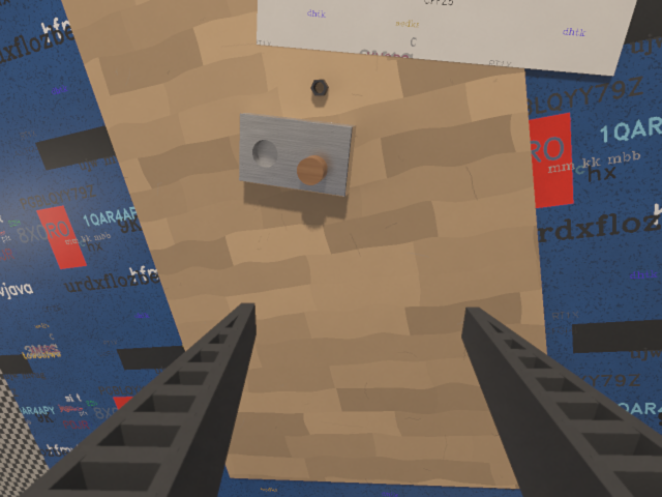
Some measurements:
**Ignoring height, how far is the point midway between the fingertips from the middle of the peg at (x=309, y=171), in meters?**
0.06

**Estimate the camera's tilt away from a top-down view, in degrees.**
24

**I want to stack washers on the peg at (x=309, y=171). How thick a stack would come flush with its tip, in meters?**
0.01

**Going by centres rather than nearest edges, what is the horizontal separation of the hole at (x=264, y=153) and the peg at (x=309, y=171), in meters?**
0.04

